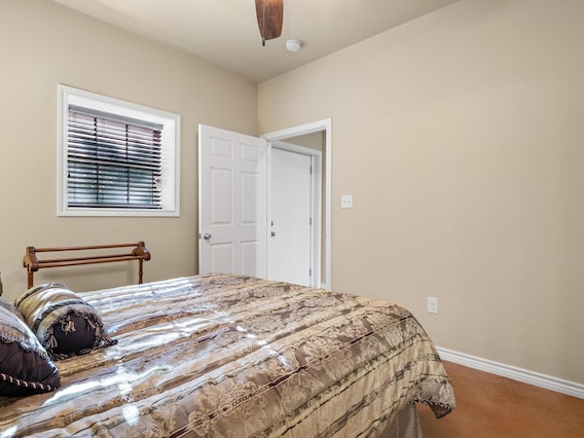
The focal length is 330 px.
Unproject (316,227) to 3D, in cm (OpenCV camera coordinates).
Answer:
(36, 13, 500)

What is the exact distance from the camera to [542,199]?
2.20 meters

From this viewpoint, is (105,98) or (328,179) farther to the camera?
(328,179)

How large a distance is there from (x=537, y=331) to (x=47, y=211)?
3585mm

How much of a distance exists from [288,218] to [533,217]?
2.85 metres

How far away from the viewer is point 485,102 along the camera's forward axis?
2431 millimetres

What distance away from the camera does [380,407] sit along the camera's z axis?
1168 mm

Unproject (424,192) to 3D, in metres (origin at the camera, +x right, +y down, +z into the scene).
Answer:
(1.08, -0.21, 2.73)

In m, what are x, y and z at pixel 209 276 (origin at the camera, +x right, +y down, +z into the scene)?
(-0.57, 0.39, 2.24)

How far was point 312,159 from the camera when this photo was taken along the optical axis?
4951 millimetres

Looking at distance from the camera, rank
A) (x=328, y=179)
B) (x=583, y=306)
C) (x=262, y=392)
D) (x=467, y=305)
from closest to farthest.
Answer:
(x=262, y=392), (x=583, y=306), (x=467, y=305), (x=328, y=179)

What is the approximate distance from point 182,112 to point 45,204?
148 cm

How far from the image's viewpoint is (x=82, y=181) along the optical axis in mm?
2760

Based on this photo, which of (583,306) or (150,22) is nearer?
(583,306)

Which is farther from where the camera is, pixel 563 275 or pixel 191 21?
pixel 191 21

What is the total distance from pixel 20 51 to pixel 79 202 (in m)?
1.15

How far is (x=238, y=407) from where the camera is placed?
78cm

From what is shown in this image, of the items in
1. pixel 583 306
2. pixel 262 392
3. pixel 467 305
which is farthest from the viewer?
pixel 467 305

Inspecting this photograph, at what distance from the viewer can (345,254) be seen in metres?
3.24

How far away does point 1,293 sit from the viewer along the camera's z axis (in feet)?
7.08

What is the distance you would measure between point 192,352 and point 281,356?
0.90ft

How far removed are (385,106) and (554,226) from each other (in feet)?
5.18

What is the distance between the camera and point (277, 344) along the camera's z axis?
1.06m
